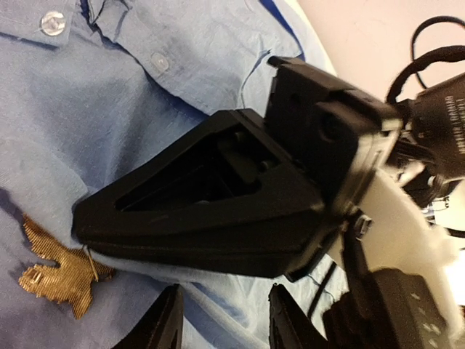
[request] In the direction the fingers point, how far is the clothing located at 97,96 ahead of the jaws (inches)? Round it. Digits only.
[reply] 2
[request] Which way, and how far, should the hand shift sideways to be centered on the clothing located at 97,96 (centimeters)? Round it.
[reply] left by 6
